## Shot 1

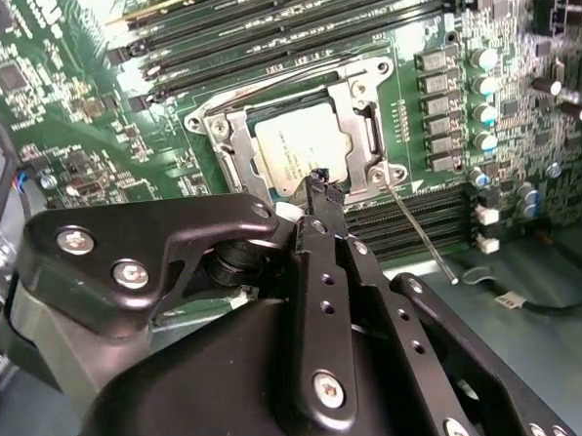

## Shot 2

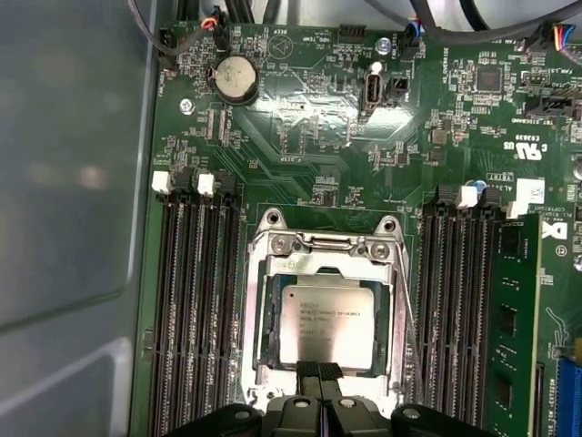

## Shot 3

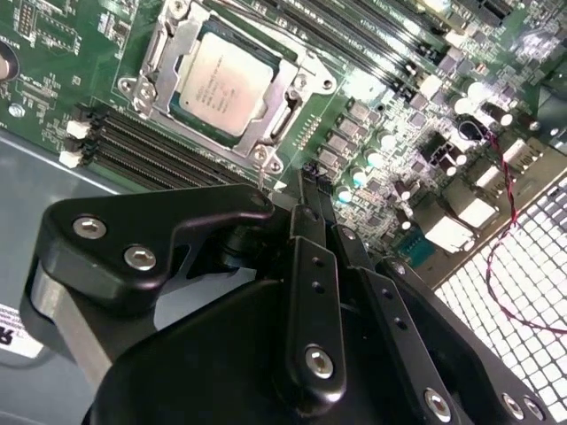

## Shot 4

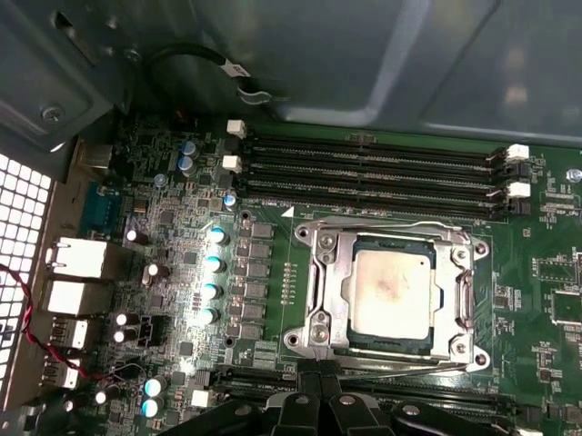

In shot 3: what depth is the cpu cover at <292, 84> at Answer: 183 millimeters
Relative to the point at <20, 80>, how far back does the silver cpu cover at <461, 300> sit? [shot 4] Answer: 60 millimeters
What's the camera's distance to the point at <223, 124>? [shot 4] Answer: 208 millimeters
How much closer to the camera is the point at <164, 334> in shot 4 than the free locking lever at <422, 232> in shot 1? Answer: 32 millimeters
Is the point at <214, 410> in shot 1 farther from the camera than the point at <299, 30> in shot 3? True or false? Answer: false
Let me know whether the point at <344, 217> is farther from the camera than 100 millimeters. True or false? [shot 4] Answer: true
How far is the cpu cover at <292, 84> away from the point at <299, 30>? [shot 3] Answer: 26 millimeters
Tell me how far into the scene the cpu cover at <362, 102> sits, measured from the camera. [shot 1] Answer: 186 millimeters
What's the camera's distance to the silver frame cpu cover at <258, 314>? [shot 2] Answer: 172 millimeters
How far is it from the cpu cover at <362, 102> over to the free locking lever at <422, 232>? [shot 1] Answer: 81 millimeters
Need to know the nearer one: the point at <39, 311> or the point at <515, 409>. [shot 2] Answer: the point at <39, 311>
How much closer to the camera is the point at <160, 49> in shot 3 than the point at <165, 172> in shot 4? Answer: 27 millimeters
